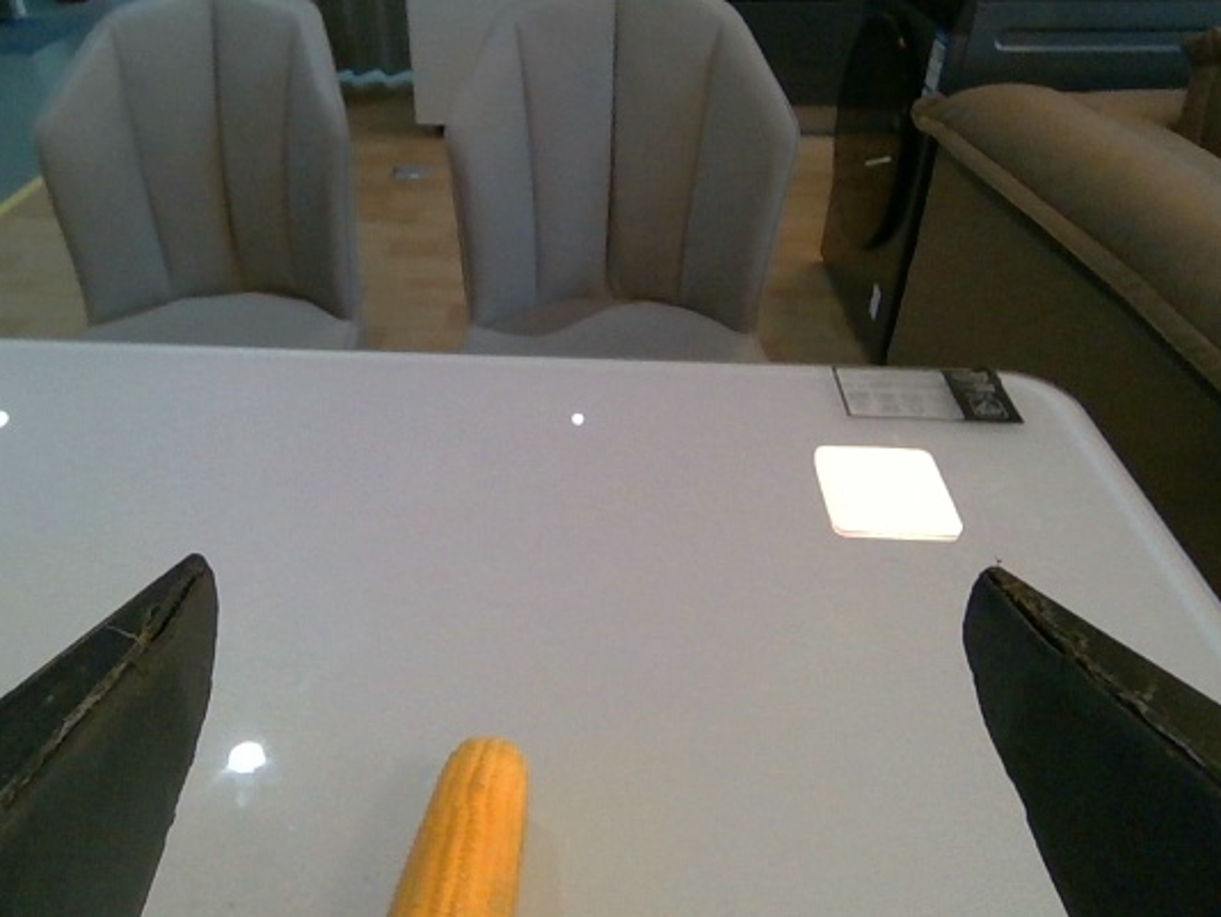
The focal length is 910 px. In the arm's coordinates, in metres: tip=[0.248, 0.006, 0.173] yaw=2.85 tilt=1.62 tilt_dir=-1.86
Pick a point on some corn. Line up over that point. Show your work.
Corn: at (460, 872)
Where the gripper would land: below the image
Offset right in the image ~ -0.038 m
Offset up in the image ~ 0.154 m
Image right, in the arm's axes = (cos(yaw), sin(yaw)) = (cos(2.85), sin(2.85)) = (-0.958, 0.287)
Image up, in the arm's axes = (-sin(yaw), cos(yaw)) = (-0.287, -0.958)
Move = offset right * image right + offset up * image up = -0.038 * (-0.958, 0.287) + 0.154 * (-0.287, -0.958) = (-0.008, -0.158) m
Target = tip + move = (0.248, 0.006) + (-0.008, -0.158) = (0.240, -0.152) m
Distance to move = sqrt((-0.008)**2 + (-0.158)**2) = 0.158 m
Lined up before moving (within 0.02 m)? 0.158 >= 0.02, so no
